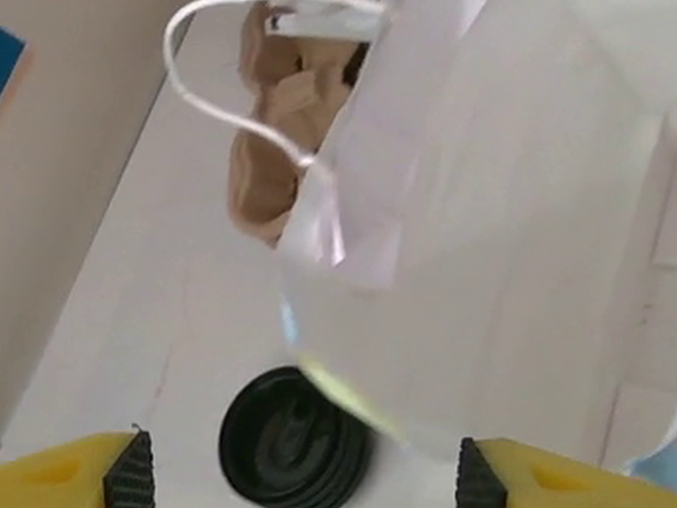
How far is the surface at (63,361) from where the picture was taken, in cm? 76.6 cm
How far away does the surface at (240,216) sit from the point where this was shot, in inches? 20.1 in
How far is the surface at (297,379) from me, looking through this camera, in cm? 51.1 cm
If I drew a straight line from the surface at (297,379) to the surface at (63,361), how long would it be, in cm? 35.7 cm
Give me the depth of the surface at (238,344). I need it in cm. 63.0 cm
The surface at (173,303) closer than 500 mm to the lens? No
